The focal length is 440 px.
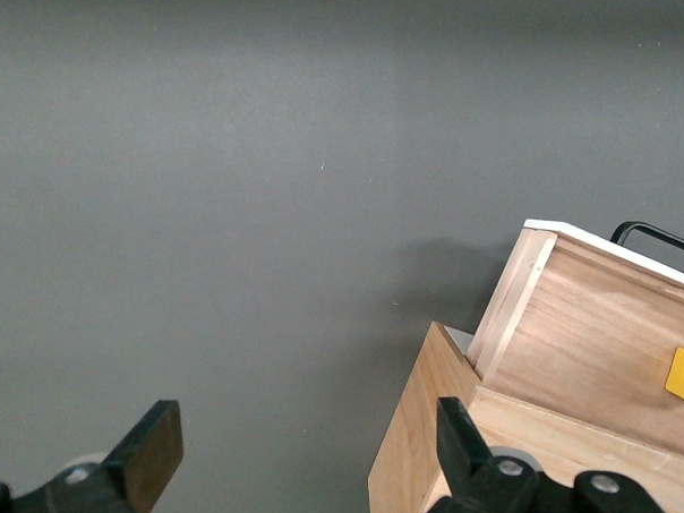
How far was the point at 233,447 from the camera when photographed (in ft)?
2.055

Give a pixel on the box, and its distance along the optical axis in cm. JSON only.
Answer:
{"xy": [426, 460], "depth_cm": 44.6}

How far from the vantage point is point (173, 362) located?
0.608 metres

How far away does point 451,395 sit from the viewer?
443 millimetres

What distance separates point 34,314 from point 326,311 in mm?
406

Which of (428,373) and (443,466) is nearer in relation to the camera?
(443,466)

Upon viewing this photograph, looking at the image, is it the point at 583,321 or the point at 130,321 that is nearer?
the point at 583,321

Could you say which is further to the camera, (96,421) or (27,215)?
(96,421)

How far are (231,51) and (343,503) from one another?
64.1cm

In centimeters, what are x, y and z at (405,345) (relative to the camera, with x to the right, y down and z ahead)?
(8.7, 12.3, 60.0)

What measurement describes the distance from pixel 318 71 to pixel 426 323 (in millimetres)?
354

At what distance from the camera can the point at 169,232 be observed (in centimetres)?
57.9

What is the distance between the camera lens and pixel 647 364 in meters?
0.473

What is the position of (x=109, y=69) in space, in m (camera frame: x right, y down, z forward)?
(-0.293, -0.235, 0.549)

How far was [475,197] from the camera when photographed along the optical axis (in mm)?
570

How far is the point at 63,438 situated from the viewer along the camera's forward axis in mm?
627

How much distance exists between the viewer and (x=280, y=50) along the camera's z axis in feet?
1.784

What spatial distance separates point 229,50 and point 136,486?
0.539 m
